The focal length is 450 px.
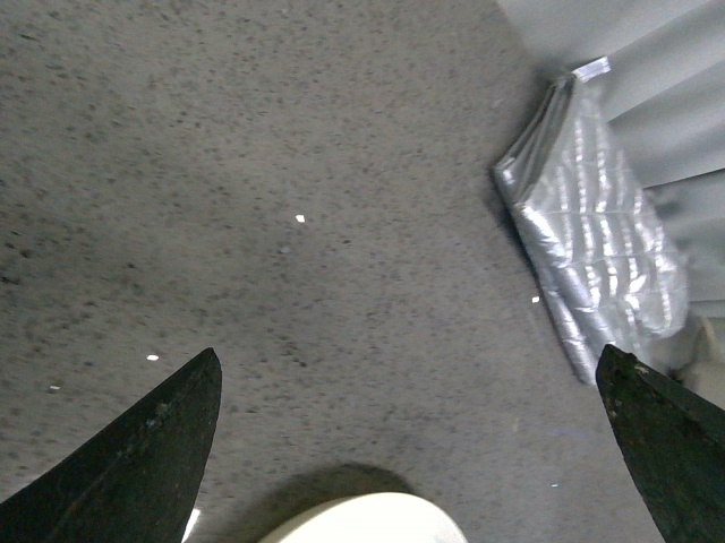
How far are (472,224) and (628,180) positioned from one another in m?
0.173

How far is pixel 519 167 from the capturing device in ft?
0.957

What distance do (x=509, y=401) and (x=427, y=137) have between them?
0.181 m

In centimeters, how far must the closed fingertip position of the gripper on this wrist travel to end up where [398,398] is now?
14.1

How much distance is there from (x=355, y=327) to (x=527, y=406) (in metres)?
0.171

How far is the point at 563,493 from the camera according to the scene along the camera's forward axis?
34.5cm

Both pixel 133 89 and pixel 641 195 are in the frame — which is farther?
pixel 641 195

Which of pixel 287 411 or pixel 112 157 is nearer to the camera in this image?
pixel 112 157

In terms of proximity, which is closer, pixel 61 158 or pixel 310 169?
pixel 61 158

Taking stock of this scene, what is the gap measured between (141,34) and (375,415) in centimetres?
19.0

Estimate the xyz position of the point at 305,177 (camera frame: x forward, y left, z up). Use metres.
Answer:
(0.207, 0.026, 0.046)

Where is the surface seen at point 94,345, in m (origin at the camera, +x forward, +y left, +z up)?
(0.147, 0.088, -0.022)

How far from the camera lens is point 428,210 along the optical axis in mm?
262

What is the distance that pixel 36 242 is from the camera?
0.457 ft

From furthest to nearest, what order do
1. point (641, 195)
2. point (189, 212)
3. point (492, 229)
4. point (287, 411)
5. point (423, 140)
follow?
point (641, 195) → point (492, 229) → point (423, 140) → point (287, 411) → point (189, 212)

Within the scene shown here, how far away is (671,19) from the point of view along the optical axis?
300mm

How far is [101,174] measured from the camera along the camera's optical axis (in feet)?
0.501

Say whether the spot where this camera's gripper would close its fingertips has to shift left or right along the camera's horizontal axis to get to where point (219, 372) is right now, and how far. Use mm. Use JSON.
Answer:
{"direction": "left", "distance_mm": 42}

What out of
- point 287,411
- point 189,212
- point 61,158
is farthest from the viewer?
point 287,411

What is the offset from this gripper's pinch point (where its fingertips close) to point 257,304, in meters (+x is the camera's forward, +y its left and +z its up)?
(0.085, 0.053, 0.007)

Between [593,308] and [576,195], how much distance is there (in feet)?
0.266

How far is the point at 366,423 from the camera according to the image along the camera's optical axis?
0.722 ft

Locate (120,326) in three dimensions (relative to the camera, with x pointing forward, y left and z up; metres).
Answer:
(0.153, 0.082, -0.016)

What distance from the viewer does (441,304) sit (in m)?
0.263

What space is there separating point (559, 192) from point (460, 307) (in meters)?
0.100

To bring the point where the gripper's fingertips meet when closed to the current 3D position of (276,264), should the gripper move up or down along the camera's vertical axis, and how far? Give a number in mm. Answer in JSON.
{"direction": "up", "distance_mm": 25}

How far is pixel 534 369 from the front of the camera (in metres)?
0.328
